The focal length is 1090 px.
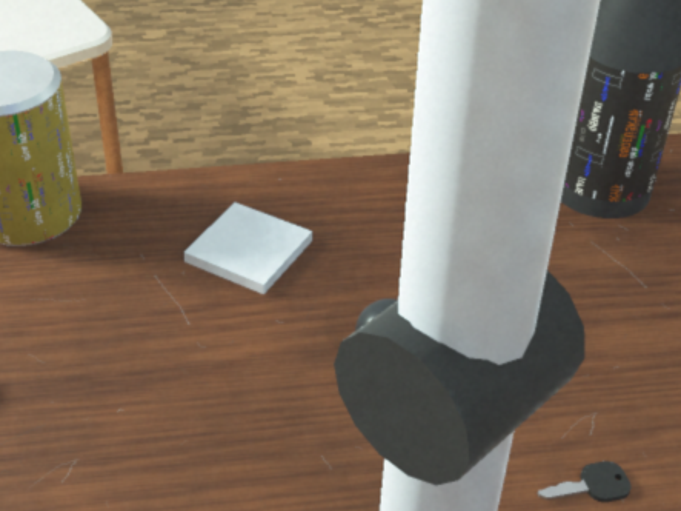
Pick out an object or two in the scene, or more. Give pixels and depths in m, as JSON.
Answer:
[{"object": "bottle", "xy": [632, 77], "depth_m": 0.684}, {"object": "tile", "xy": [248, 247], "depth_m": 0.709}]

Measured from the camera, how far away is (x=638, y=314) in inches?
26.96

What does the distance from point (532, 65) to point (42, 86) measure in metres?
0.443

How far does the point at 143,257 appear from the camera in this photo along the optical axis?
710mm

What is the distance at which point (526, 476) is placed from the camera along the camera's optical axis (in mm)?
587

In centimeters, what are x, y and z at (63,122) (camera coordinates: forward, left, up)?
(68.5, 17.6, 8.5)

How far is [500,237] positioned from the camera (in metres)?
0.325

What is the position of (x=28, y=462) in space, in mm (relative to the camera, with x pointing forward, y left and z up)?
(580, 169, -112)

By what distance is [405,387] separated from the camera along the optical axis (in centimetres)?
36.4

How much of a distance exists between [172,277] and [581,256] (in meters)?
0.268

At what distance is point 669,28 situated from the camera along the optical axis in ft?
2.194

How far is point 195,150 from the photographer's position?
2239mm

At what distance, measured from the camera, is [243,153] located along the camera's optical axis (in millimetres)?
2235

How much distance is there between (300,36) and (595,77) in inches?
77.36
